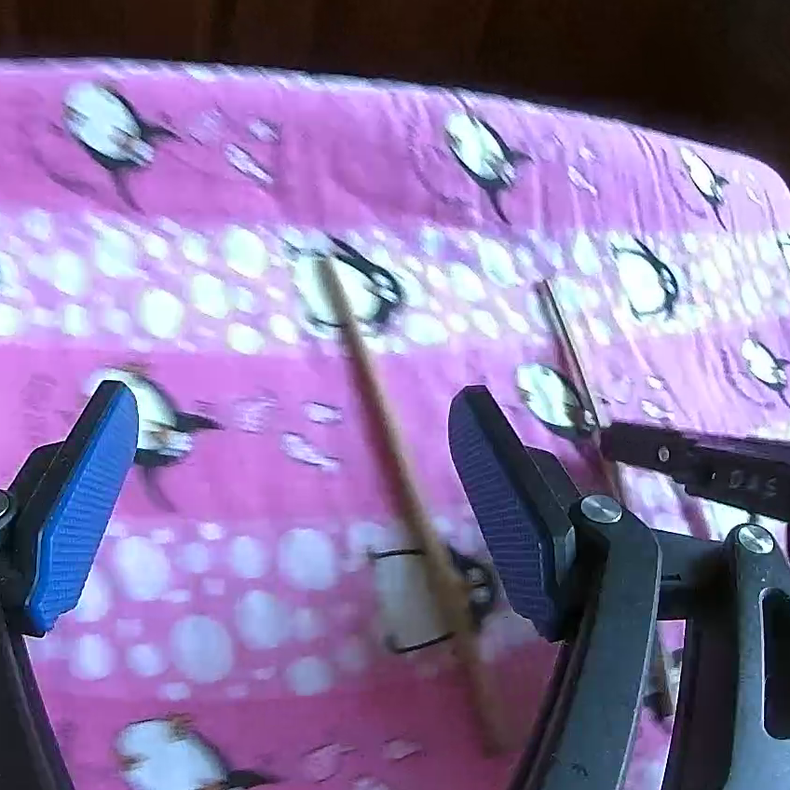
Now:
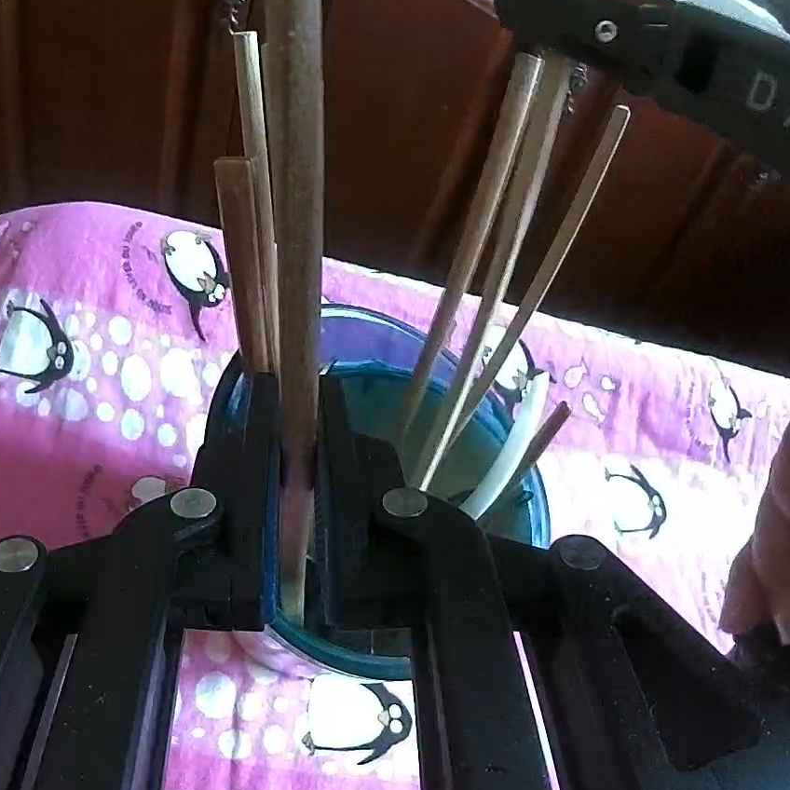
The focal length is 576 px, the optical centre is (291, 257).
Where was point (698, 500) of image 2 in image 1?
[463, 279]
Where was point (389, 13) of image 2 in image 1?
out of view
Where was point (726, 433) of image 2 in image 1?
[491, 184]
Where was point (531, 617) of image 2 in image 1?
on the gripper
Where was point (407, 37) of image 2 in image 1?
out of view
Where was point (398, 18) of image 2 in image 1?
out of view
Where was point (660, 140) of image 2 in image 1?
out of view
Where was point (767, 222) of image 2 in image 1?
out of view
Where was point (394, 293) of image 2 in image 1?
out of view
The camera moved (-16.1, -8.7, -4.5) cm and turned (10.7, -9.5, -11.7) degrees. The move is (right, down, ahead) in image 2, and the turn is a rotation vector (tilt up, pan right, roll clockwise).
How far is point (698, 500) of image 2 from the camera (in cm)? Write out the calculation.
Match in image 1: (463, 279)
Lens distortion: too large to triangulate
Depth ≈ 29.8 cm
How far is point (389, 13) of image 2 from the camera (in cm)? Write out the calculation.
Match in image 1: out of view, so can't triangulate
Depth ≈ 63.3 cm
